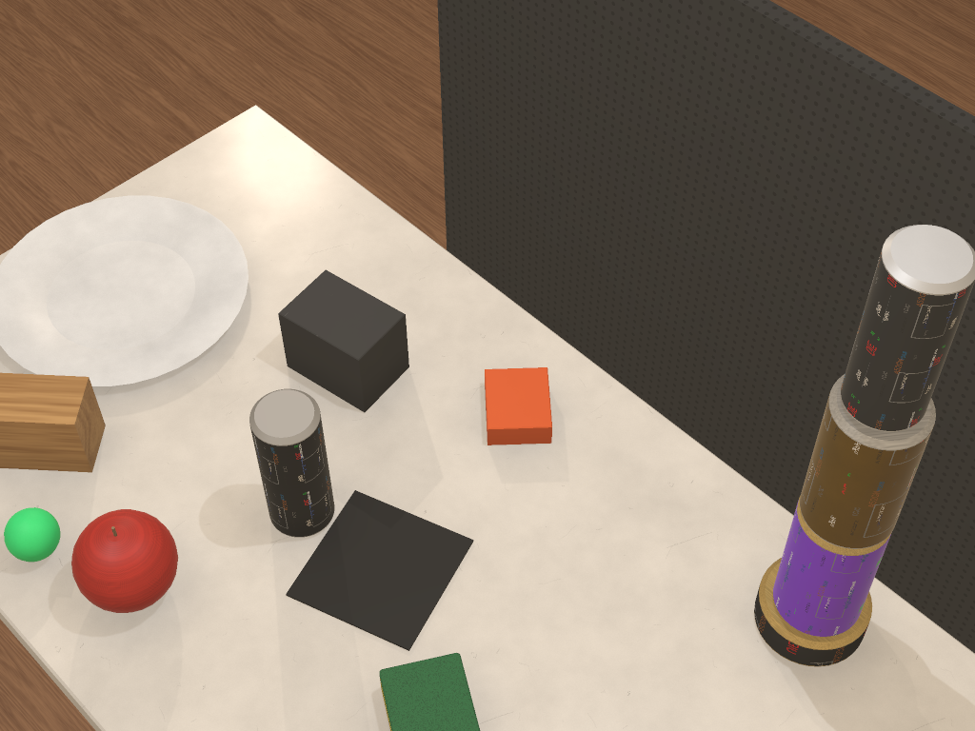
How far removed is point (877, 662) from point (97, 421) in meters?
0.660

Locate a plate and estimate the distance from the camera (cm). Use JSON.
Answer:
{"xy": [120, 289], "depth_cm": 134.8}

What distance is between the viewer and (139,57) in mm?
2716

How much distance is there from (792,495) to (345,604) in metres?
0.705

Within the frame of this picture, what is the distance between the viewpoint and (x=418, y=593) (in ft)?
3.764

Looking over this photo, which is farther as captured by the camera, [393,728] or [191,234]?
[191,234]

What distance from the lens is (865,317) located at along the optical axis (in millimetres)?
851

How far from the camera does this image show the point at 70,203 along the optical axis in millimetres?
2475

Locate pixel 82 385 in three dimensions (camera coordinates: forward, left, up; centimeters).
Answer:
(119.8, 33.1, -1.6)

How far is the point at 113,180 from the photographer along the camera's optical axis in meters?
2.510

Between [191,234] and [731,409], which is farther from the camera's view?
[731,409]

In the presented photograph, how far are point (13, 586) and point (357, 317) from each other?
350 mm

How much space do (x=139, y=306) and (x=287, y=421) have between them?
12.32 inches

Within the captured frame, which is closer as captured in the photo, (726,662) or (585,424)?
(726,662)

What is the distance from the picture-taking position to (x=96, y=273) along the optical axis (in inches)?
53.59

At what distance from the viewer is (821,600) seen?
1042mm

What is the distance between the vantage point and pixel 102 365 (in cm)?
128.2

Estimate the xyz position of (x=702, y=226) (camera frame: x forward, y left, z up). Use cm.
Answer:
(151.9, -22.2, 14.5)

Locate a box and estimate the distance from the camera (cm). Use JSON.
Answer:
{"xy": [345, 340], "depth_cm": 121.9}
